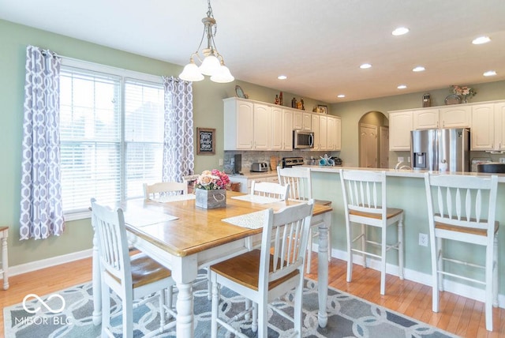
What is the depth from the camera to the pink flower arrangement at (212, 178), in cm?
203.9
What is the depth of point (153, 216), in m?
1.751
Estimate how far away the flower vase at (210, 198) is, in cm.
204.3
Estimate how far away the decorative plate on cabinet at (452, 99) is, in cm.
521.1
